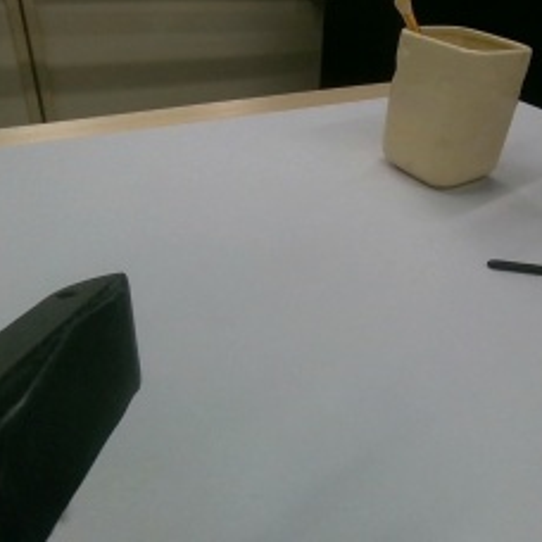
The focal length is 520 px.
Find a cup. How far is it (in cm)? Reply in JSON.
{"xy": [462, 65], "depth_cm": 36.4}
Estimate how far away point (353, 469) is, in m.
0.20
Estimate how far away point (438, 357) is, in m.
0.26
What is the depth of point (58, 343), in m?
0.07
